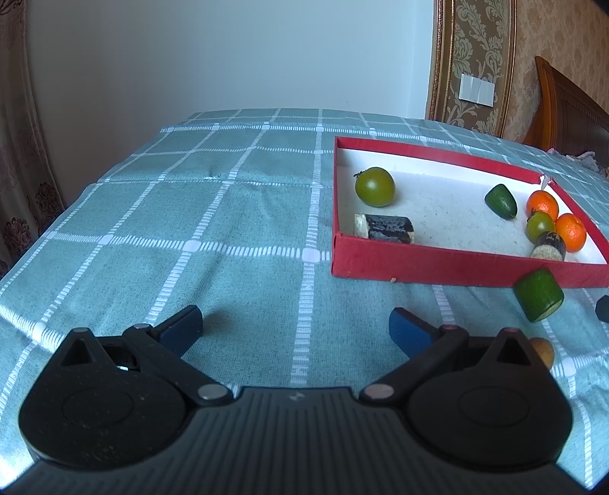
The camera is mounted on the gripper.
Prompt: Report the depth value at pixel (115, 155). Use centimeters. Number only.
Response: 73.9

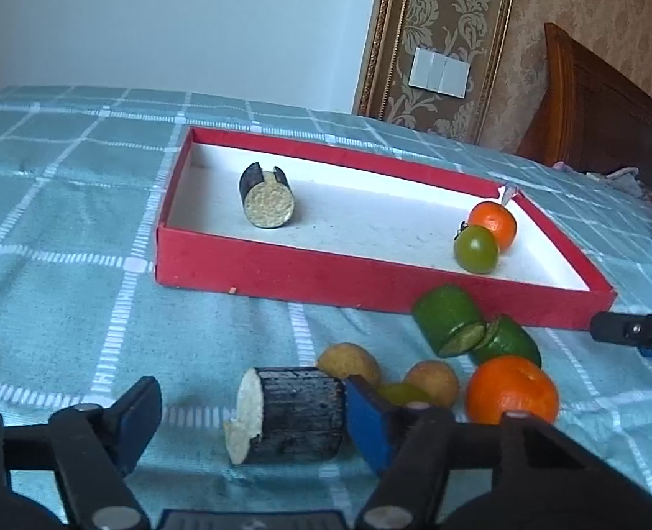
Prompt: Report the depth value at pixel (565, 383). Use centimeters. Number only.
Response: 24.6

